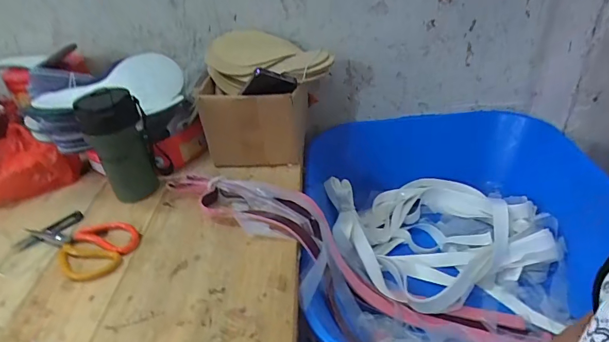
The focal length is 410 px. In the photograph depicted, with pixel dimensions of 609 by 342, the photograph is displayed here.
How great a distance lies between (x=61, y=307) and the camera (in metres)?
0.515

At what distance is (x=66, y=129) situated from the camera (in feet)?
2.208

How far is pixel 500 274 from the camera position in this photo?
72.2 cm

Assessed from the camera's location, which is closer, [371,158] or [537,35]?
[537,35]

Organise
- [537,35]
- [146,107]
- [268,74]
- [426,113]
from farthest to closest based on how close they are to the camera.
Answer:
[426,113]
[537,35]
[146,107]
[268,74]

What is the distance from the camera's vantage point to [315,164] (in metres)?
1.029

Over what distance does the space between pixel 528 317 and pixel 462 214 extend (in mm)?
252

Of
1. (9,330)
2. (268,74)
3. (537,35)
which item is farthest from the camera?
(537,35)

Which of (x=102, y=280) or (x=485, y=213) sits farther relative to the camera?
(x=485, y=213)

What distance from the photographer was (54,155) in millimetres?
727

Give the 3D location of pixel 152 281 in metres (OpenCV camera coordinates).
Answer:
(-0.203, 0.148, 0.540)

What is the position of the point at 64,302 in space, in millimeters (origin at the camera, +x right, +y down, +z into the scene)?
(-309, 169, 522)

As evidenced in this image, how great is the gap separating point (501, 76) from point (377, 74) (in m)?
0.264

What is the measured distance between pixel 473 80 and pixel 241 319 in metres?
0.706

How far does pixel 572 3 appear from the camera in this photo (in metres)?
0.760

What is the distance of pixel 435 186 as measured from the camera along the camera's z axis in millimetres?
907

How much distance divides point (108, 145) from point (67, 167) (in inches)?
6.72

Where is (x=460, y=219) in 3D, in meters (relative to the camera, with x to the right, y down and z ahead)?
(0.328, 0.102, 0.851)

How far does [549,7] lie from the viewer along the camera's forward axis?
30.73 inches

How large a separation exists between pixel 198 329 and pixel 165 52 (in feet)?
2.065

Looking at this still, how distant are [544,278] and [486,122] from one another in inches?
14.51

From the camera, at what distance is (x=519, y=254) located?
71.9 cm
